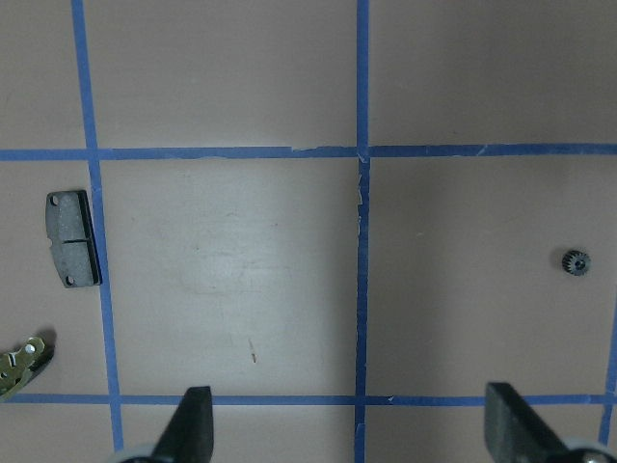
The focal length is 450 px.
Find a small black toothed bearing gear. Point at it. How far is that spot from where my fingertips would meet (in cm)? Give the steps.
Where the fingertips would meet: pixel (345, 393), depth ≈ 16.0 cm
Small black toothed bearing gear: pixel (575, 262), depth ≈ 40.4 cm
Forward = object depth − fingertip depth = 40.4 − 16.0 = 24.4 cm
Right of the fingertips ≈ 22.7 cm
Down from the fingertips ≈ -3.1 cm
Total distance = √(forward² + right² + down²) = √(24.4² + 22.7² + (-3.1)²) = 33.5 cm
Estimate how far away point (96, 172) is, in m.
0.401
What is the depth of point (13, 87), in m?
0.389
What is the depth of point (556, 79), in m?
0.380
